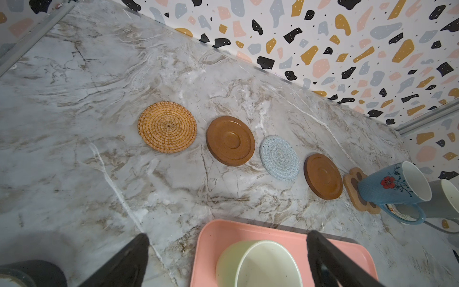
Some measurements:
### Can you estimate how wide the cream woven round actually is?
4.2 in

